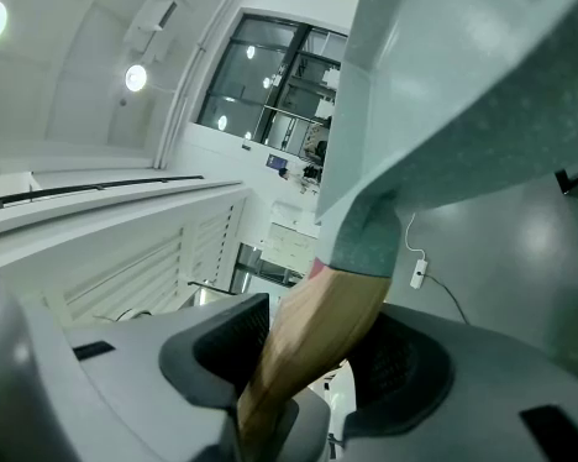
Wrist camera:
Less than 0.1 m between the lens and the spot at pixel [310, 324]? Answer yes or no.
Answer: yes
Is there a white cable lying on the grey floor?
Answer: Yes, there is.
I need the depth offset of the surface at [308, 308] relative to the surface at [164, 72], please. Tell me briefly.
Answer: Estimated -2.92 m.
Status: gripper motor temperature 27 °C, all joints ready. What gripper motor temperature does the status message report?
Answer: 27 °C
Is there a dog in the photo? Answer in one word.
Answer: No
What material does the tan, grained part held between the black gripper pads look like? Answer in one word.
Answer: Wood
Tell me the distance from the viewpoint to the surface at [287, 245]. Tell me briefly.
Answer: About 3.87 m from the camera.
